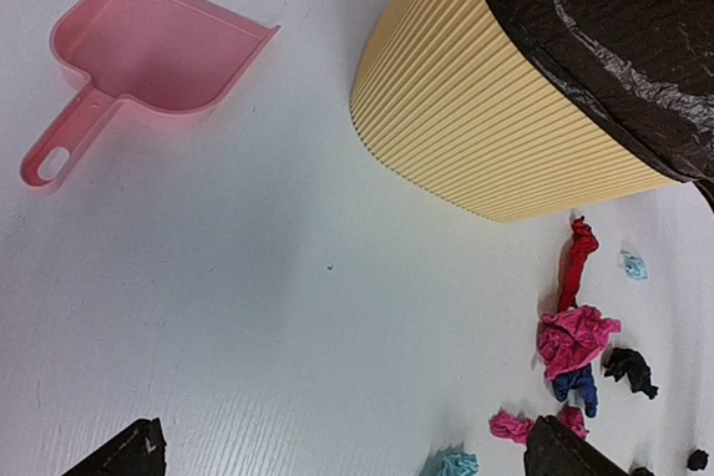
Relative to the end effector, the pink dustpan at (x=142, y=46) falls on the left.
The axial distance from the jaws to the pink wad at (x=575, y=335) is 191 mm.
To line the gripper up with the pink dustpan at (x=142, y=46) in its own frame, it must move 96 mm up.
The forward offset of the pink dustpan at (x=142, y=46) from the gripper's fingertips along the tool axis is 237 mm.
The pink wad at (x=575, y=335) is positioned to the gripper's right.
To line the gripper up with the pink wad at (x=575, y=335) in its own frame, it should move 197 mm right and 130 mm down.
